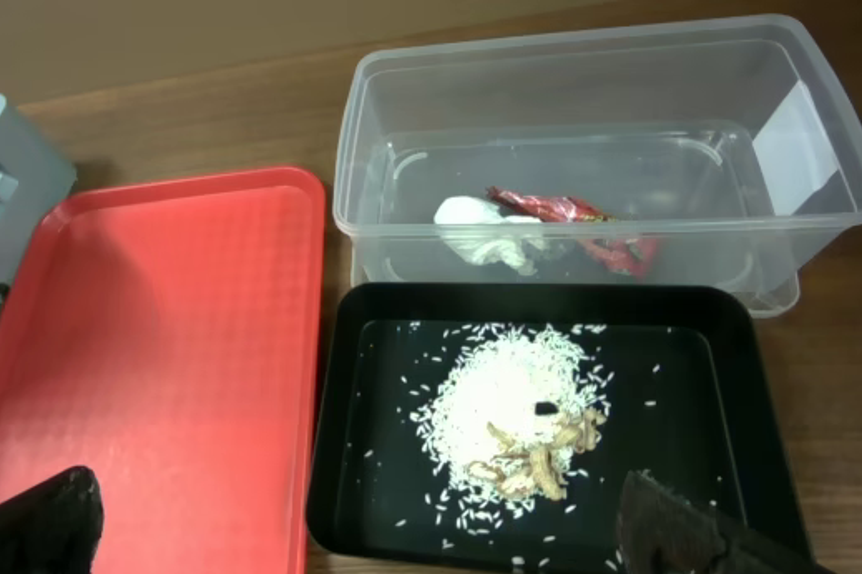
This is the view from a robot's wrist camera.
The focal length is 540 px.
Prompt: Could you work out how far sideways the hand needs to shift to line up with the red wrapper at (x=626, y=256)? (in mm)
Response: right by 169 millimetres

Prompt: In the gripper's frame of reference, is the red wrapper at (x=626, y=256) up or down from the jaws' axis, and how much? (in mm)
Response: down by 47 millimetres

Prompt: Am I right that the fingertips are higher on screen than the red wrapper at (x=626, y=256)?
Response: no

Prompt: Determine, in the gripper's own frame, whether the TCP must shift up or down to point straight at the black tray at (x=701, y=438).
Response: down

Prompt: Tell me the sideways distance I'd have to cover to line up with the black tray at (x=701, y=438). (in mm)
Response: right by 217 millimetres

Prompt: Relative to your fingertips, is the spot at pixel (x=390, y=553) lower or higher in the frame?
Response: lower

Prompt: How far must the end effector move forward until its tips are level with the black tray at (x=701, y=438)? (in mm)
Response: 201 millimetres

